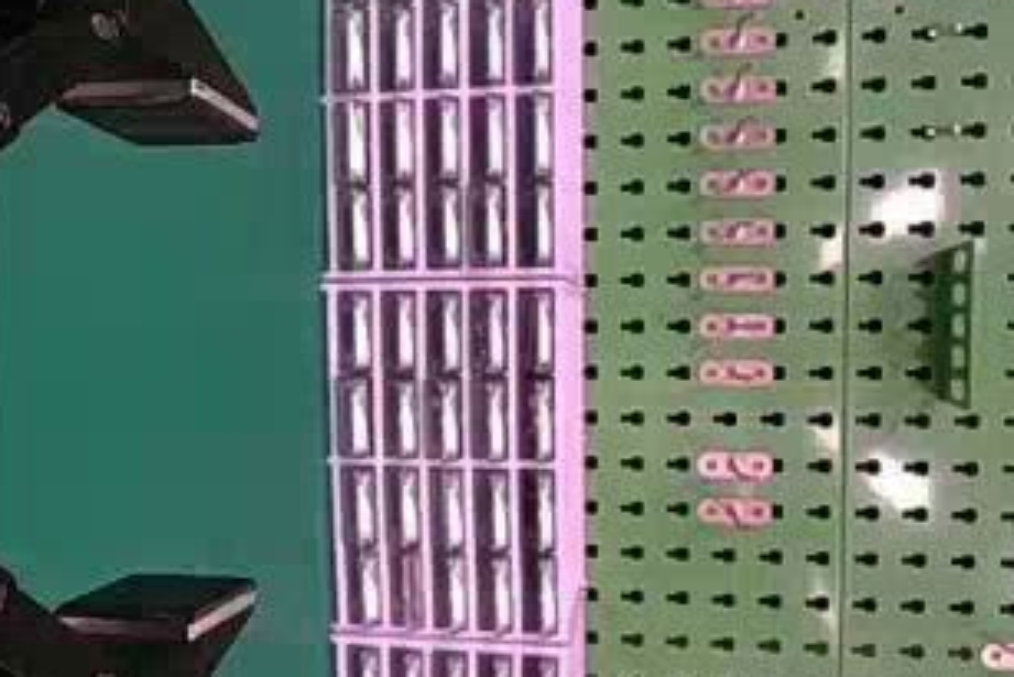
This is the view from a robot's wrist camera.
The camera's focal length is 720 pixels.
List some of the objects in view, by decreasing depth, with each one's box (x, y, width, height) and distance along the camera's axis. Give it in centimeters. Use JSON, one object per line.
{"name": "pink pegboard hook", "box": [697, 452, 79, 30], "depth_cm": 76.8}
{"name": "pink pegboard hook", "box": [697, 499, 76, 29], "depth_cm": 76.8}
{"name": "pink pegboard hook", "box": [700, 314, 79, 26], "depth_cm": 76.2}
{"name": "pink pegboard hook", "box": [700, 360, 76, 30], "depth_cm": 76.2}
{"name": "pink pegboard hook", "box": [700, 267, 79, 27], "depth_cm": 76.0}
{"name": "pink pegboard hook", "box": [700, 218, 76, 30], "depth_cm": 75.6}
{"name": "pink pegboard hook", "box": [700, 168, 79, 30], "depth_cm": 75.3}
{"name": "pink pegboard hook", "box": [700, 116, 76, 36], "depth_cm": 74.7}
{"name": "pink pegboard hook", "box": [700, 66, 79, 40], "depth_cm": 74.5}
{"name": "pink pegboard hook", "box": [700, 13, 76, 46], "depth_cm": 74.2}
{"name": "green plastic bracket", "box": [918, 241, 60, 169], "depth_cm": 71.1}

